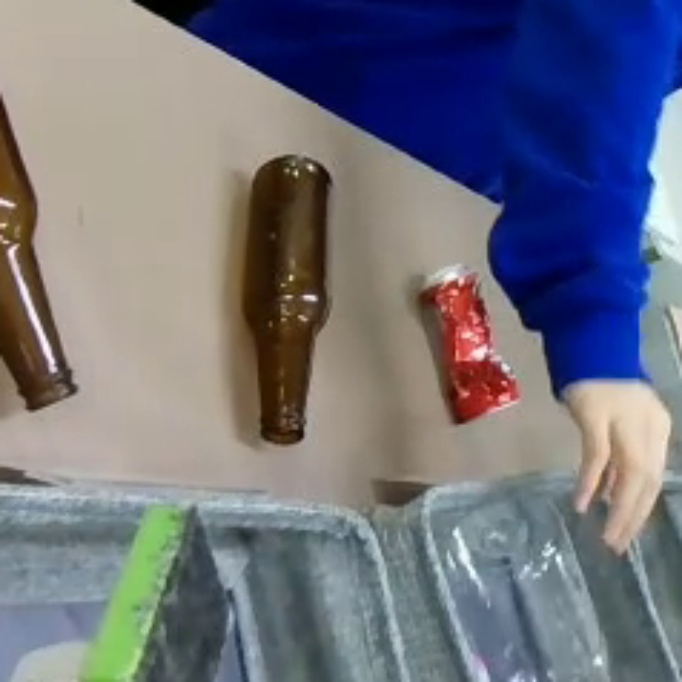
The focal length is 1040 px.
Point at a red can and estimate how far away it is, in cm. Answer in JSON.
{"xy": [465, 345], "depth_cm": 84.0}
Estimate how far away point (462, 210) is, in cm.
100.7
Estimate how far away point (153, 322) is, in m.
0.557
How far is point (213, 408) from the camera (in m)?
0.577
